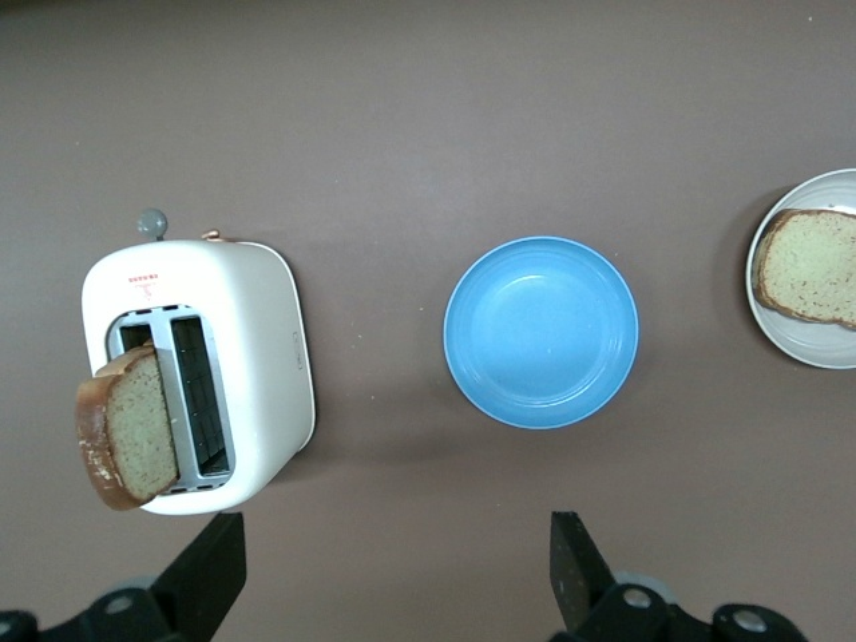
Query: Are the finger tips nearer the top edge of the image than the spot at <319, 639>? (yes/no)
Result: Yes
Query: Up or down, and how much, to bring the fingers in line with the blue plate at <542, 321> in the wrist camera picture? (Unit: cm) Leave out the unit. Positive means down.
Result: -3.4
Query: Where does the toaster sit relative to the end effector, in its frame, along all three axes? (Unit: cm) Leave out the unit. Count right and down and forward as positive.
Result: -15.7, -6.1, +24.1
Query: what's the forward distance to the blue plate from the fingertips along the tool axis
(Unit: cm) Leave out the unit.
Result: 38.6
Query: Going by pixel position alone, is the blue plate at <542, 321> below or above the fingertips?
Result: Above
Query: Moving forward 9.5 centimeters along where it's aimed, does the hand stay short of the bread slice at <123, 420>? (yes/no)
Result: Yes
